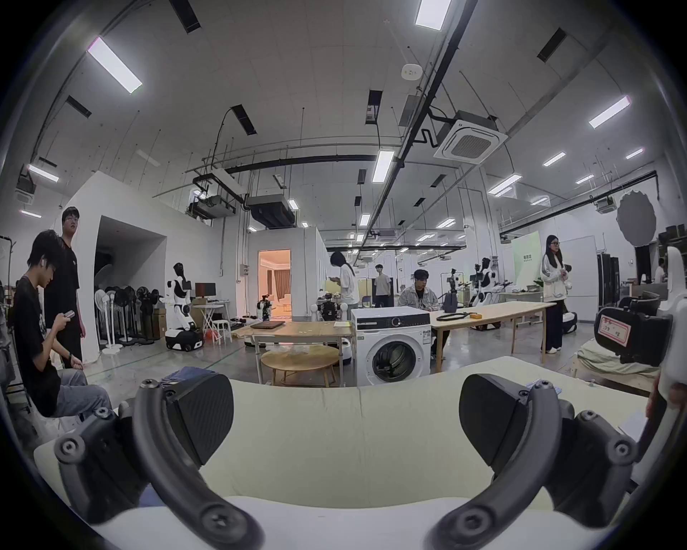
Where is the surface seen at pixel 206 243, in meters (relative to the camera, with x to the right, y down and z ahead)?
(-4.047, -0.952, 5.101)

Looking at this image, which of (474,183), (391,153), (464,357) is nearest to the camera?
(464,357)

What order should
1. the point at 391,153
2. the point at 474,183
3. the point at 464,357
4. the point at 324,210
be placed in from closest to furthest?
1. the point at 464,357
2. the point at 391,153
3. the point at 474,183
4. the point at 324,210

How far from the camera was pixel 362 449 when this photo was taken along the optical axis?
471 mm

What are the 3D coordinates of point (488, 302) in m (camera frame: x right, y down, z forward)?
(3.174, 0.579, 3.715)

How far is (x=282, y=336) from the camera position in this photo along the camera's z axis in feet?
4.767

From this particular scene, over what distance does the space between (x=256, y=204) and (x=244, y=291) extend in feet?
9.019

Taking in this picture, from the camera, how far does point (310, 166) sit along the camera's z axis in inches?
254.33

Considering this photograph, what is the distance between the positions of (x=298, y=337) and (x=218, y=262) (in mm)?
5468

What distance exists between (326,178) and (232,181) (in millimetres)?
4375

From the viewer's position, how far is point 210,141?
4.254m

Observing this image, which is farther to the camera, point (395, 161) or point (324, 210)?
point (324, 210)

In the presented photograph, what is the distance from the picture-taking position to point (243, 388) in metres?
0.844

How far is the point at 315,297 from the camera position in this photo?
6.330 m

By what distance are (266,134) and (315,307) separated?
16.286ft

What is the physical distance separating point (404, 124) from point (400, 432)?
6.145 m

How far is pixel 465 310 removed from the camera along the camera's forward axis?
2068mm

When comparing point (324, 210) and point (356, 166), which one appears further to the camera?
point (324, 210)

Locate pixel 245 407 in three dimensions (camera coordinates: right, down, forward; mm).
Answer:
(-411, 550, 671)

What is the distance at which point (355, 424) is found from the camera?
609 millimetres

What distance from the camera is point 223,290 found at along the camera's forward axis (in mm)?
5486

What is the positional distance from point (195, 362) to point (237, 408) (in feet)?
8.179

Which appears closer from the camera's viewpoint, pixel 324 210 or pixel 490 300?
pixel 490 300
